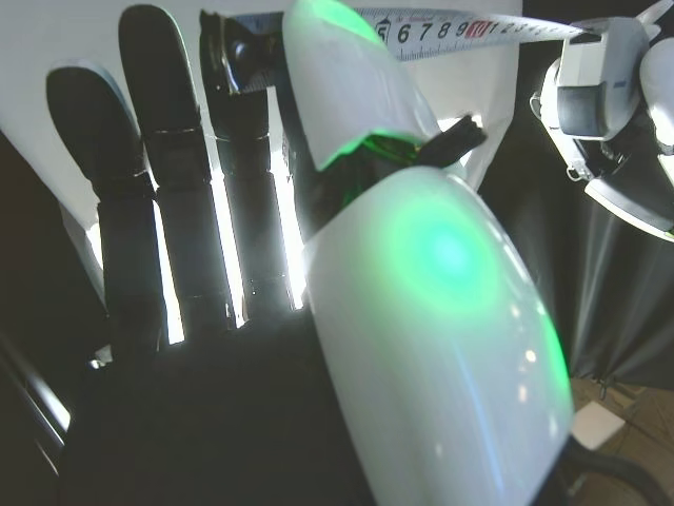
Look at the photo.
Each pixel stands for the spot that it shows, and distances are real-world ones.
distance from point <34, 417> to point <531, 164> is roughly 80 centimeters
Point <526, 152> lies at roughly 58 centimeters from the camera.
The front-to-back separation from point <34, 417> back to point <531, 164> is 25 centimeters.
